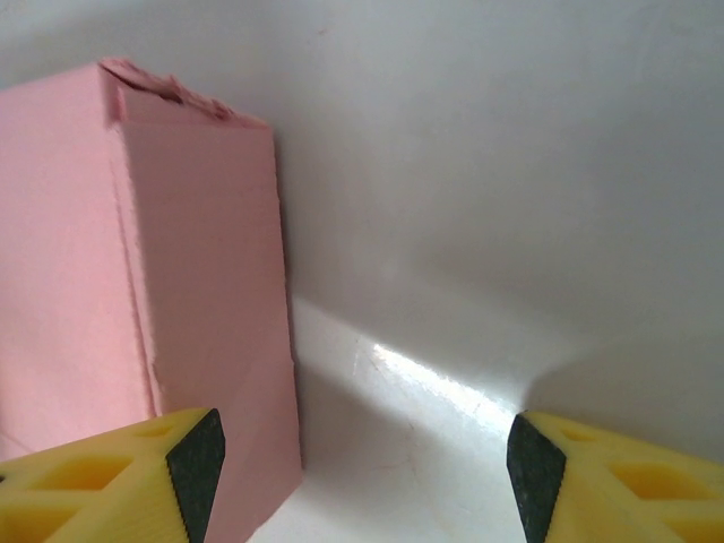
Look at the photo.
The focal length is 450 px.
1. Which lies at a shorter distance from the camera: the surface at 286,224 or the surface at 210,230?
surface at 210,230
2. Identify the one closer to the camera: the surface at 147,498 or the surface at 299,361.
surface at 147,498
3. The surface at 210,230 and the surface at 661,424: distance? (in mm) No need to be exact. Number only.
93
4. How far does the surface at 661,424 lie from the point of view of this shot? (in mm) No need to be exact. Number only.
80
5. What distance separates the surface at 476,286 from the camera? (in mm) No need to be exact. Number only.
92
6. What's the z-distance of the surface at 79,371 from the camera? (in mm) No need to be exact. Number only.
102
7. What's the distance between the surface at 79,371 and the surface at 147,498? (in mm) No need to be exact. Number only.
51
